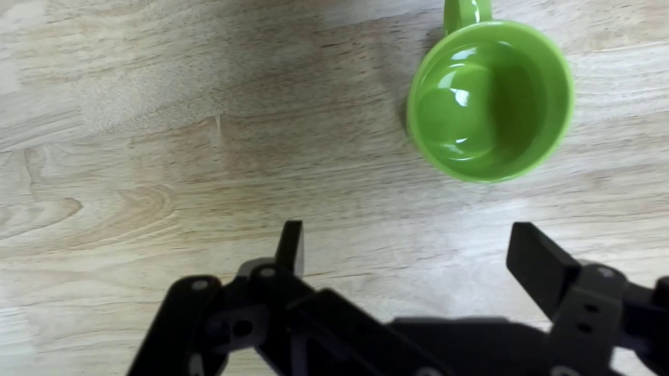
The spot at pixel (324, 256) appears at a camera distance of 333 mm.
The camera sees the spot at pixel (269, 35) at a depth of 311 mm.
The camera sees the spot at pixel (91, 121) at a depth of 345 mm.
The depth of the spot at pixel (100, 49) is 334 mm.
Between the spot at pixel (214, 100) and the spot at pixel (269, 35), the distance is 71 mm.
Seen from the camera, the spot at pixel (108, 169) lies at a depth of 350 mm.
